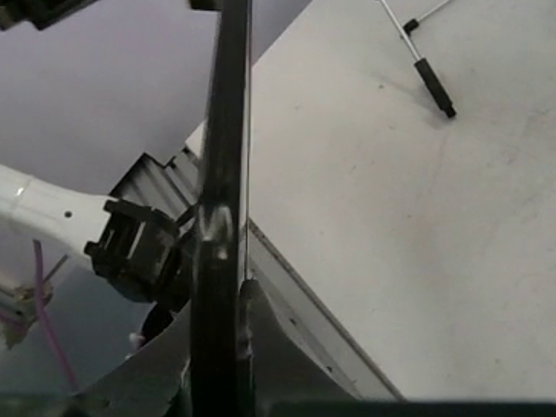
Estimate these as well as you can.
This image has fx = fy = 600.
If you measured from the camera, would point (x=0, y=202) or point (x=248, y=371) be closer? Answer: point (x=248, y=371)
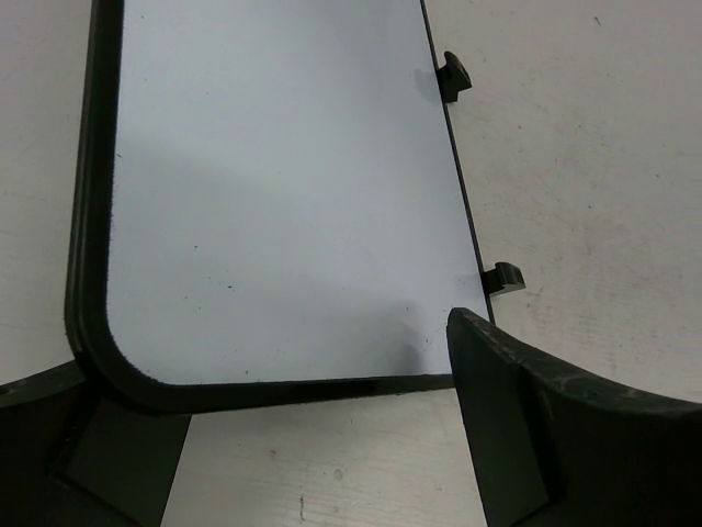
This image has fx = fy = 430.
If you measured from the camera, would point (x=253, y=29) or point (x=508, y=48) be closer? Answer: point (x=253, y=29)
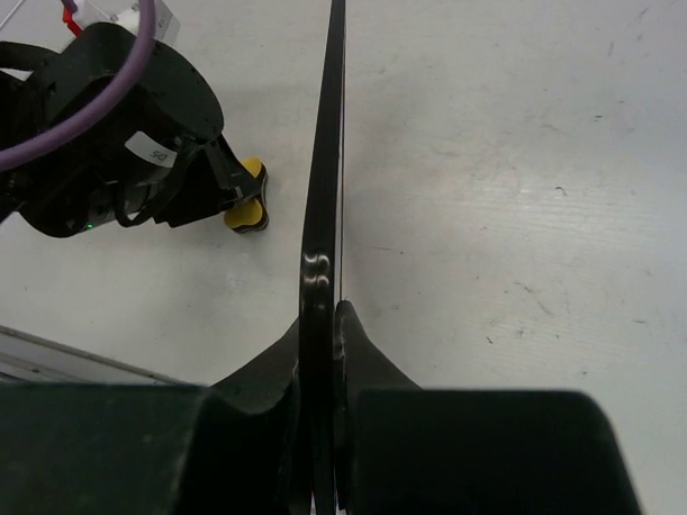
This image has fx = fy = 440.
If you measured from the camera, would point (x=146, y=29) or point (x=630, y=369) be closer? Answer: point (x=146, y=29)
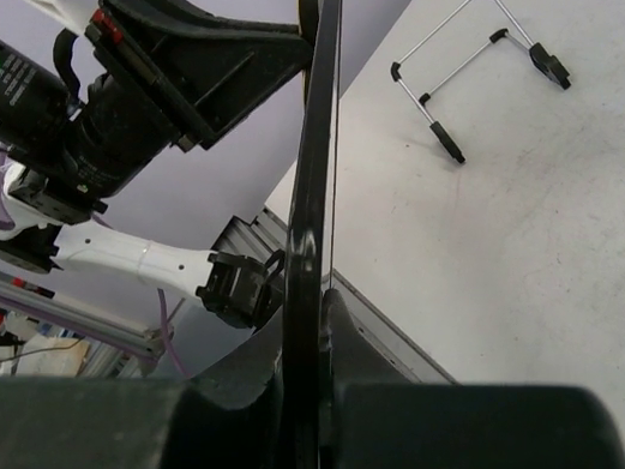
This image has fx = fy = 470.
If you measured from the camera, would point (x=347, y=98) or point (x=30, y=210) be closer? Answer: point (x=30, y=210)
